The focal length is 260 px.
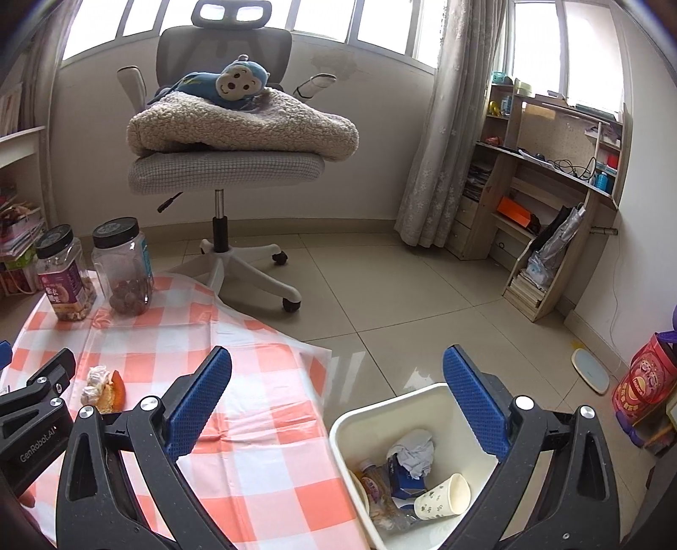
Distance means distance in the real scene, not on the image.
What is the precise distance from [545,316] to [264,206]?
158.9 centimetres

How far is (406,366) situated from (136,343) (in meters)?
0.685

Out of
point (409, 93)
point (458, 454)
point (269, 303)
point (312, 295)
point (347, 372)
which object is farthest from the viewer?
point (409, 93)

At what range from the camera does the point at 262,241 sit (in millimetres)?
1253

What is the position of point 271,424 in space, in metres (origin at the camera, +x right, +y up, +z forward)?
(-0.082, -0.178, 0.273)

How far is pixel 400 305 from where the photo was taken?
98.0 centimetres

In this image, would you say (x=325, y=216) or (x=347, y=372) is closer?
(x=347, y=372)

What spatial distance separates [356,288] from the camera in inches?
40.67

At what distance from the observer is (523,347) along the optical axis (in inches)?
33.28

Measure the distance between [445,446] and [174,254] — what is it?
123.3cm

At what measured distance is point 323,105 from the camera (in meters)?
1.072

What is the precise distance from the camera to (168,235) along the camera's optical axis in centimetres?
110.7

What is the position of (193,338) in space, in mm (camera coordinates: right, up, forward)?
(-229, -97, 358)

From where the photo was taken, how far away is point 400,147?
1.337 meters

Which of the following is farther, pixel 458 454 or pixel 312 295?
pixel 312 295

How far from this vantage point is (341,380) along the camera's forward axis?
0.653 metres

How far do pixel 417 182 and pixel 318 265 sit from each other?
26.19 inches

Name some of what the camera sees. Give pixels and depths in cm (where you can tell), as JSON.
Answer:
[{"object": "paper cup", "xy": [444, 495]}, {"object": "small bottle", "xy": [375, 486], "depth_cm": 36.6}, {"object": "white bin", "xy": [350, 427], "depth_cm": 30.2}]
